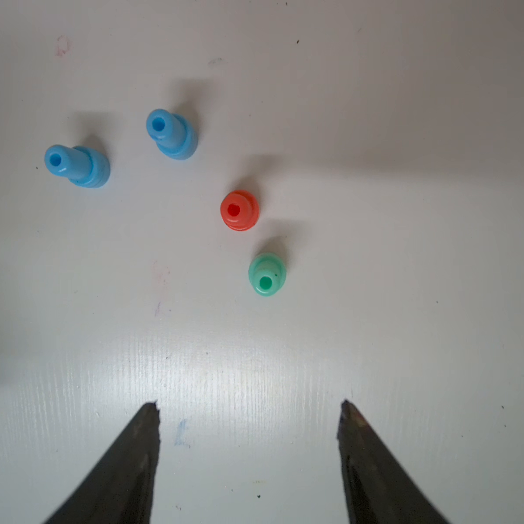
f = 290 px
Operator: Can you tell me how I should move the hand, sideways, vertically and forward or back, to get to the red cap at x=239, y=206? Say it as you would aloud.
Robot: left one centimetre, up three centimetres, forward eleven centimetres
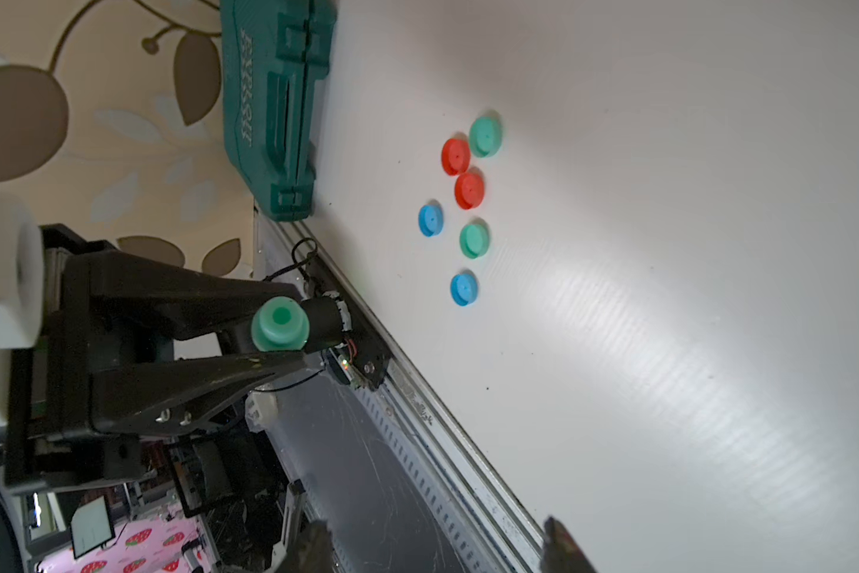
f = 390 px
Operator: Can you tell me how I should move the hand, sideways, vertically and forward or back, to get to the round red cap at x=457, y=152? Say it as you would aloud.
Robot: right two centimetres, up six centimetres, forward twenty-six centimetres
